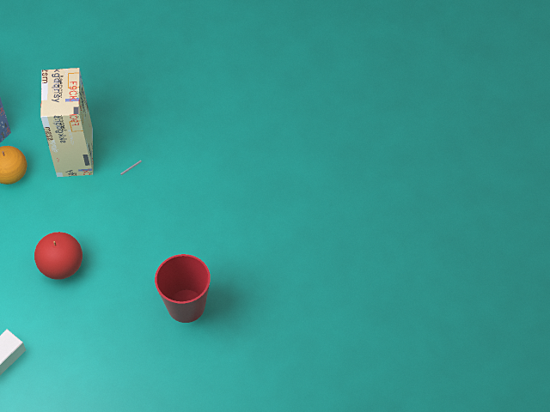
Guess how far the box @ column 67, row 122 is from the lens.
6.6 ft
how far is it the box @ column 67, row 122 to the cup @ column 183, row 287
1.0 ft
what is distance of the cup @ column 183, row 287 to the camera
6.7 ft
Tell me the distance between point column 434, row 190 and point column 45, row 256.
2.0 ft
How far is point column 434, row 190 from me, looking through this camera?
7.0 ft
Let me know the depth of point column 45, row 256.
6.6 ft
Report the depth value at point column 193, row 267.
6.5 ft
